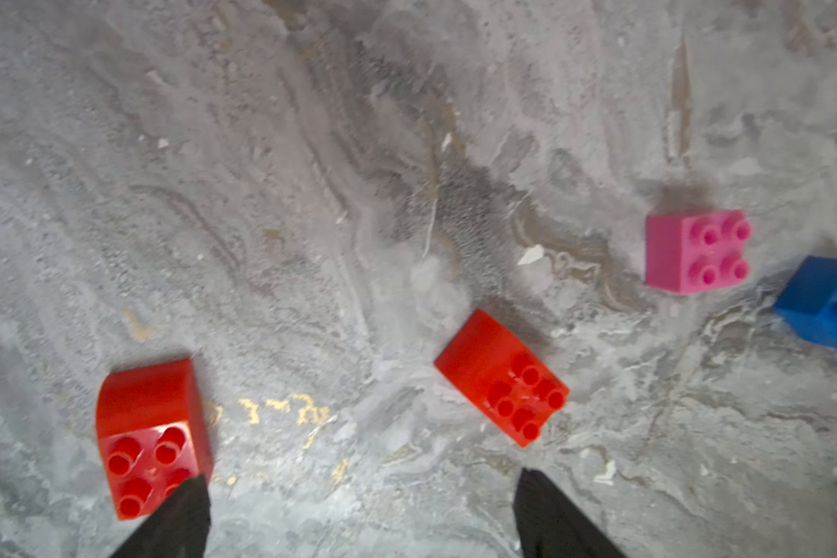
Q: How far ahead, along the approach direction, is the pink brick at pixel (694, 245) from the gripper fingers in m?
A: I'd say 0.093 m.
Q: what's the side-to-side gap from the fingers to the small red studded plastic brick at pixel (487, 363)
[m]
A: Estimate: 0.051 m right.
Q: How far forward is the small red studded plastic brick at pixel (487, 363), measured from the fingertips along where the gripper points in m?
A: 0.068 m more.
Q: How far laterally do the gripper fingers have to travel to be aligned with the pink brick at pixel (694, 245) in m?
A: Best guess: 0.141 m right.
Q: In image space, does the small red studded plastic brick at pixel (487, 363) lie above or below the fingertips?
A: The small red studded plastic brick at pixel (487, 363) appears above the fingertips in the image.
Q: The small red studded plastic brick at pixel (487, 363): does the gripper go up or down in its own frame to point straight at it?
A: Move down.
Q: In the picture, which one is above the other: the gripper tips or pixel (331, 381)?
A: Pixel (331, 381) appears above the gripper tips in the picture.
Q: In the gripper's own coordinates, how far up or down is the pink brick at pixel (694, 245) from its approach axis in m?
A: 0.017 m up in the tool frame.
